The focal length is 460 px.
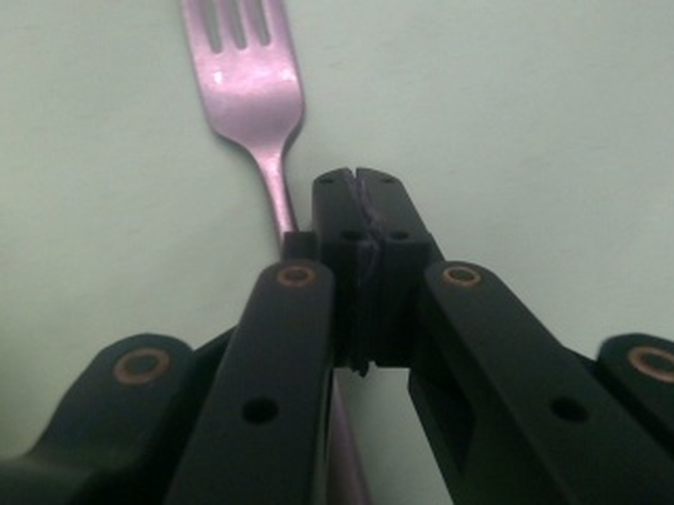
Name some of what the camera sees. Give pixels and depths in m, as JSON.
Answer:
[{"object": "tray", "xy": [559, 127], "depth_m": 0.120}, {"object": "fork", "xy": [251, 85], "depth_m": 0.106}]

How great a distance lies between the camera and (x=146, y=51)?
10.3 cm

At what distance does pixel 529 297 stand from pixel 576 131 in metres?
0.04

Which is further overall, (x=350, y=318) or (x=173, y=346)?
(x=350, y=318)

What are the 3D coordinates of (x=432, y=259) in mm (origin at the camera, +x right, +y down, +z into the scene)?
(18, 1, 85)

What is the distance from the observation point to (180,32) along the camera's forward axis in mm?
104

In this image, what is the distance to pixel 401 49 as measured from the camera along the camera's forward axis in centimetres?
11.3

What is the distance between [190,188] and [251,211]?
15mm

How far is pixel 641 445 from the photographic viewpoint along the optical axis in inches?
1.99

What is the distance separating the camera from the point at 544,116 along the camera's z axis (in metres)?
0.12

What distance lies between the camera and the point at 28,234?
9.7 cm

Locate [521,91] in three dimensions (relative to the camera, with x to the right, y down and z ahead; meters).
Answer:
(0.047, -0.041, 0.118)

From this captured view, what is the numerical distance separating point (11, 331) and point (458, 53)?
0.12 meters

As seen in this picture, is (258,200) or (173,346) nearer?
(173,346)

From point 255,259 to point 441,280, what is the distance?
44 mm

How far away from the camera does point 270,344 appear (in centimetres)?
6.5

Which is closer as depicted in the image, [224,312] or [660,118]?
[224,312]

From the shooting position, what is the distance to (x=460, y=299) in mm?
75
